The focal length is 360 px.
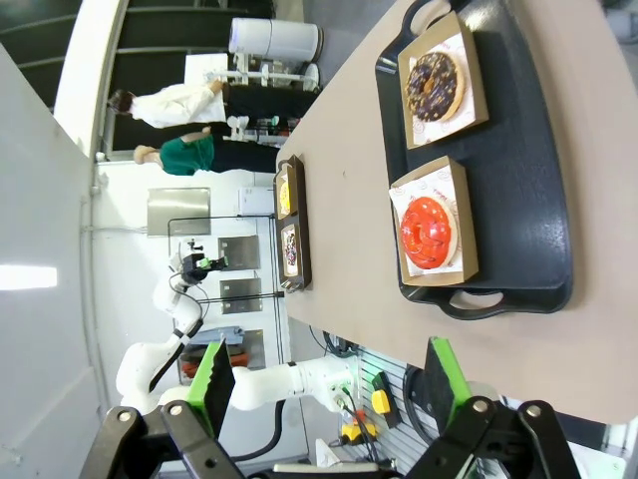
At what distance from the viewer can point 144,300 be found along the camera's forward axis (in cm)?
376.3

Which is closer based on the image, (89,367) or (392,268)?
(392,268)

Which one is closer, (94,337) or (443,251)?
(443,251)

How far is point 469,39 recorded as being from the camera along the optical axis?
34.4cm

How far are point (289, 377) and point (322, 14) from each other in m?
3.160

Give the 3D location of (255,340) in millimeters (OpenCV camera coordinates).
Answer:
(-802, 1097, 4120)

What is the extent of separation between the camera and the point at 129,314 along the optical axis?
369.4cm

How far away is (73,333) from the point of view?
114.08 inches

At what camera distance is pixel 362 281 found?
68.4cm

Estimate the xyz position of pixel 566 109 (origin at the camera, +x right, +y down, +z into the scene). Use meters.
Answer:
(0.224, -0.127, 0.264)

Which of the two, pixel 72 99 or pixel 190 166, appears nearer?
pixel 190 166

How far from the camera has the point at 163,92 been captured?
2147 mm

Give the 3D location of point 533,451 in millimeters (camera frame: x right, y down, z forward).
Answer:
(55, 53, 73)

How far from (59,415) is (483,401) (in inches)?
135.22

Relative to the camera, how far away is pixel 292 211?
1.023 m

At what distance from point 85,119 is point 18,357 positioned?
276.4cm

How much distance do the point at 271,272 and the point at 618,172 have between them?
413.1 cm

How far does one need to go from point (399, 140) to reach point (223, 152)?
2.628 metres

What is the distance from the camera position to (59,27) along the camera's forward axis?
3.070m

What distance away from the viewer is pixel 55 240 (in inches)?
103.77

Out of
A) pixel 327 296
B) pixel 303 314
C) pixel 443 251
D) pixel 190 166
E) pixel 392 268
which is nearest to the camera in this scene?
pixel 443 251

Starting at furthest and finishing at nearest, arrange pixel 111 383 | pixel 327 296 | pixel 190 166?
1. pixel 111 383
2. pixel 190 166
3. pixel 327 296

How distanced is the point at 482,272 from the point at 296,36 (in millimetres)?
3217
